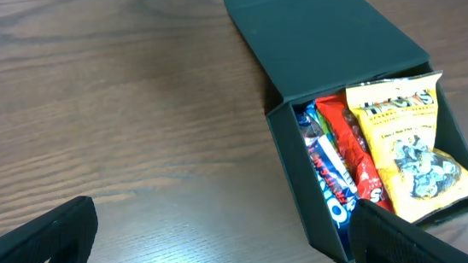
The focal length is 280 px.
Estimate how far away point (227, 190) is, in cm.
35.9
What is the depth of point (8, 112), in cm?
34.5
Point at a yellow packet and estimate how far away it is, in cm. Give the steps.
Pixel: (392, 104)
Edges: (392, 79), (434, 210)
Apparent span = sqrt((434 - 392)**2 + (210 - 79)**2) = 138 px
True span ~ 15.7 cm
Distance = focal length * true span / apparent span = 280 * 15.7 / 138 = 31.9 cm
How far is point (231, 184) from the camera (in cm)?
36.1
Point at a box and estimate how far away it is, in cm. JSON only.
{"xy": [325, 43], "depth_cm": 35.5}
